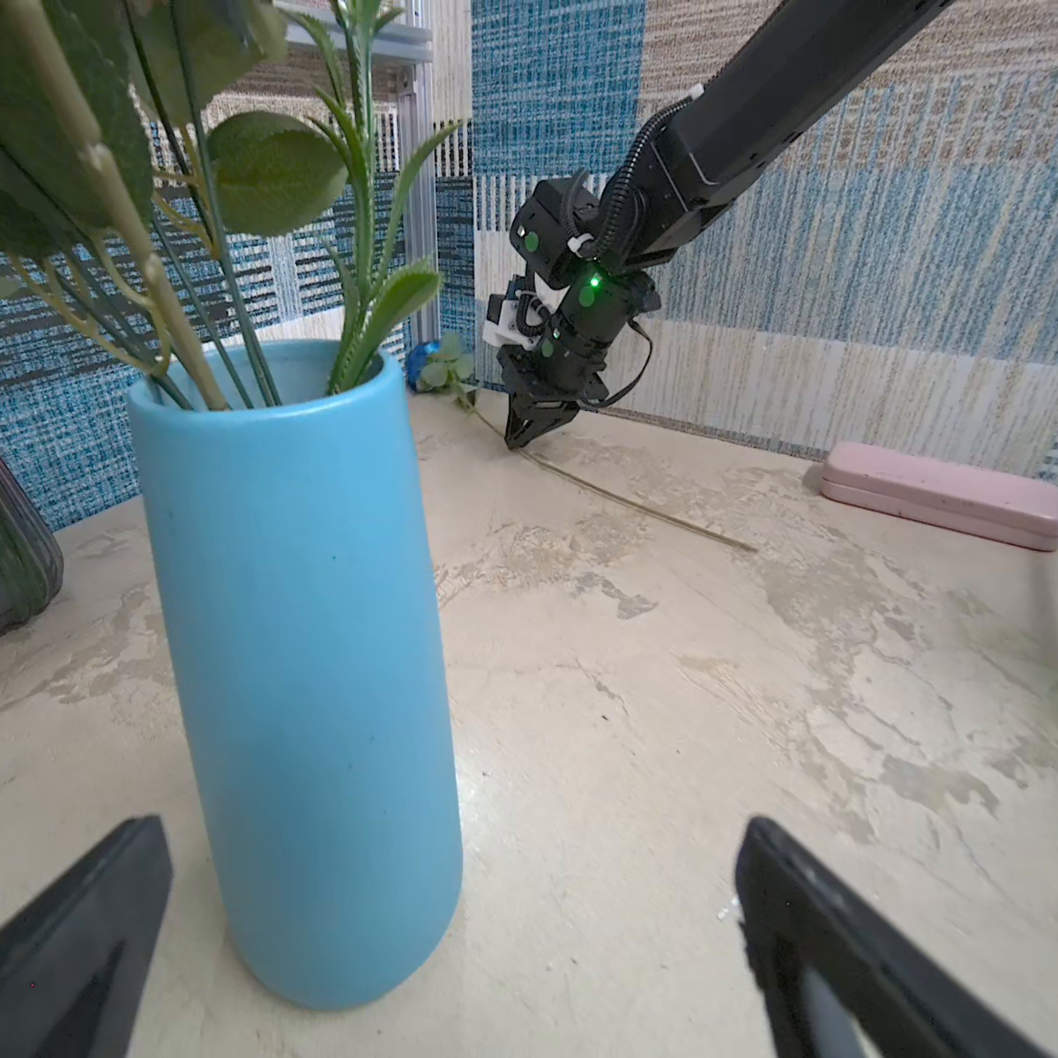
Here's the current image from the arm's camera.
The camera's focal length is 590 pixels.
[request] In which direction, left or right, would the blue vase @ <281, 494> travel across the frame if it were taken away from the middle?
[reply] left
[request] Pushing the pink case @ <1010, 509> leftward: does that bring it nearer the image centre?
[reply] yes
